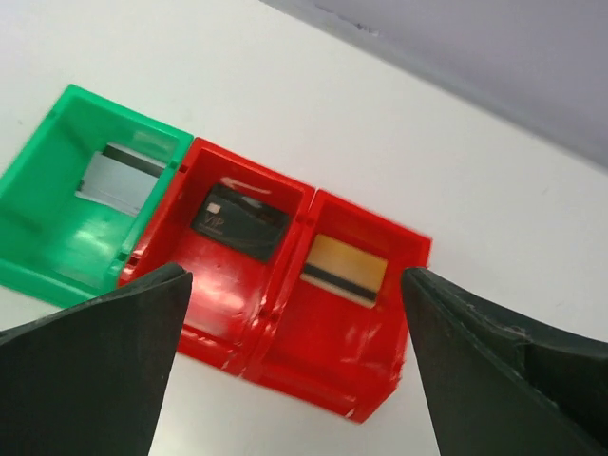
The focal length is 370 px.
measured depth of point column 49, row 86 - 0.410 meters
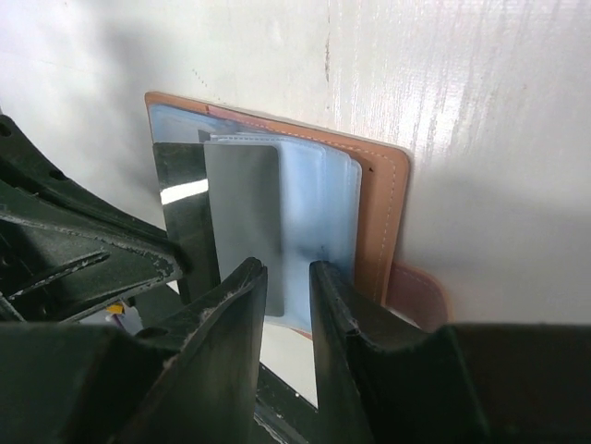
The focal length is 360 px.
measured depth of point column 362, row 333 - 0.071 meters
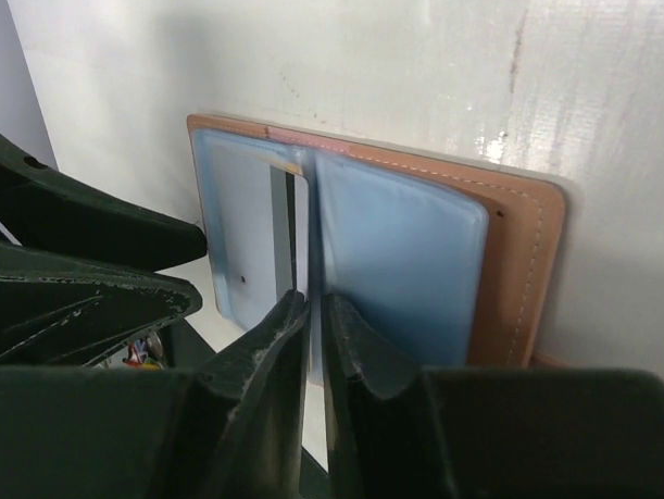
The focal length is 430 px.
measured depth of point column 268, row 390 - 0.064 meters
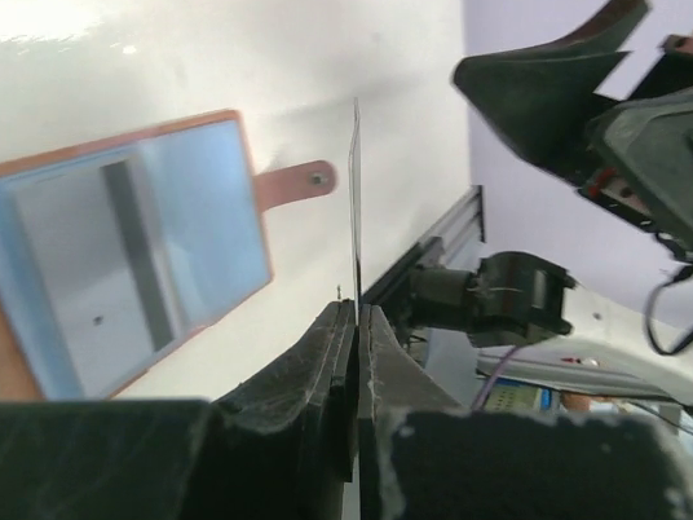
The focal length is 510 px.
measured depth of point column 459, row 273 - 0.500 meters
